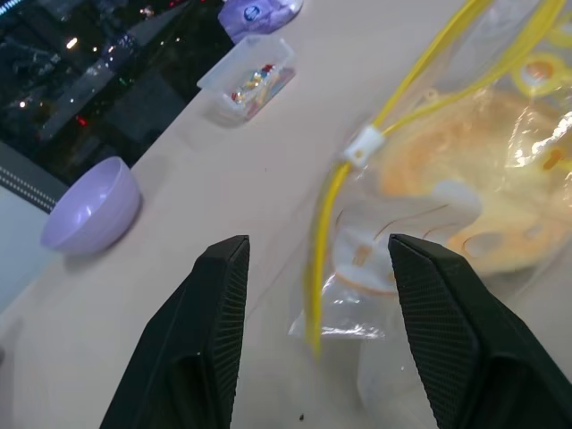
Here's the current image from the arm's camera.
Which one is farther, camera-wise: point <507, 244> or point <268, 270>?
Point <268, 270>
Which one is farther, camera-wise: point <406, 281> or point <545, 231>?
Point <545, 231>
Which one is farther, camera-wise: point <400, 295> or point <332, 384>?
Point <332, 384>
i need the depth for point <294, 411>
Approximately 18 centimeters
